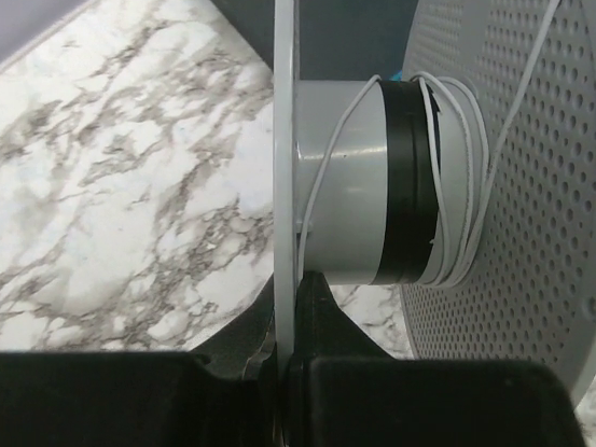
1. Relative to the camera, is pixel 229,345 farther off than pixel 58,217? (Y/N)
N
2. Relative to the camera, is pixel 150,266 farther off than pixel 425,38? (Y/N)
Y
3. Relative to the camera, is pixel 156,21 farther off than pixel 136,308? (Y/N)
Y
4. Depth to pixel 122,322, please. Tell me briefly.
The depth is 40.6 cm.
5. Determine the distance from pixel 58,217 to pixel 229,345. Tell me briefly.
Estimated: 42.0 cm.
